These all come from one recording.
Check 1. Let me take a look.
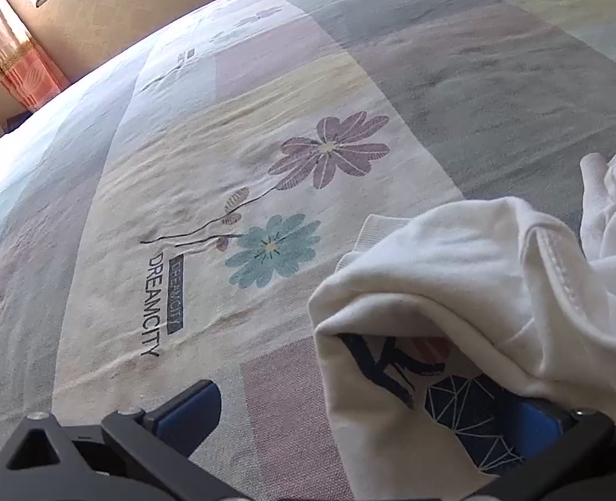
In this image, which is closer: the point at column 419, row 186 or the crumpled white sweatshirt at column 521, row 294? The crumpled white sweatshirt at column 521, row 294.
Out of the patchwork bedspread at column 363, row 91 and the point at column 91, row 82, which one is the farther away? The point at column 91, row 82.
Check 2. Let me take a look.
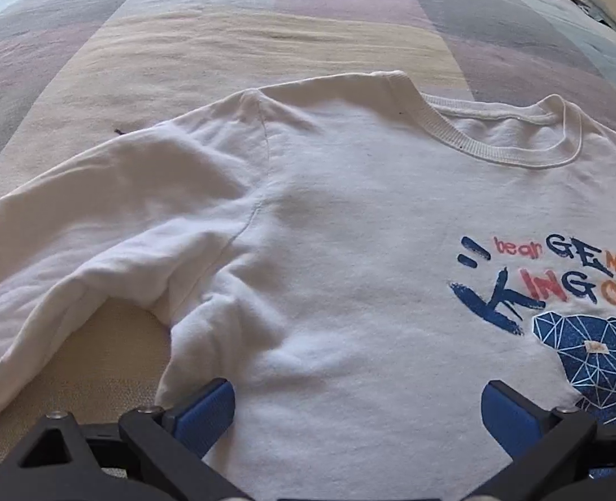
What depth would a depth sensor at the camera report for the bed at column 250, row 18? About 36.3 centimeters.
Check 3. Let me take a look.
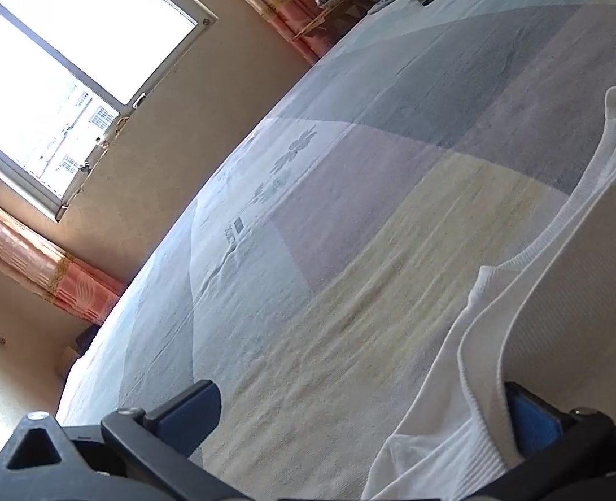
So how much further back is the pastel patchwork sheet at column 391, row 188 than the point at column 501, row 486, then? About 31.6 centimeters.
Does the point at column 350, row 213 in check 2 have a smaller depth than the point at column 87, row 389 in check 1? Yes.
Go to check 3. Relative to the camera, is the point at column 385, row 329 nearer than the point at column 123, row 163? Yes.
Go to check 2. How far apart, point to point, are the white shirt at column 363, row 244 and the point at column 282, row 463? About 10.9 centimeters.
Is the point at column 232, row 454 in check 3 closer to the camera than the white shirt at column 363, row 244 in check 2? No.
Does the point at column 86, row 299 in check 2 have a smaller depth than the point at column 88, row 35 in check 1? Yes.
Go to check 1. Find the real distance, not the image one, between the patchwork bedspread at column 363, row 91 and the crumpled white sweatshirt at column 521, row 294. About 33.0 centimeters.
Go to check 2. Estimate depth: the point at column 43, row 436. About 7.6 centimeters.
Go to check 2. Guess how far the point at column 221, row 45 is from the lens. About 32.5 centimeters.
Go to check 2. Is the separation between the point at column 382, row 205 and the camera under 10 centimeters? No.
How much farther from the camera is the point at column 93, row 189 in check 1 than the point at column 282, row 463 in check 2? 34.6 centimeters.
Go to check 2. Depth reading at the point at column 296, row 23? About 36.3 centimeters.
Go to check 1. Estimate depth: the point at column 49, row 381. About 29.5 centimeters.
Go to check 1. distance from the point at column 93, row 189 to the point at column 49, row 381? About 27.2 centimeters.
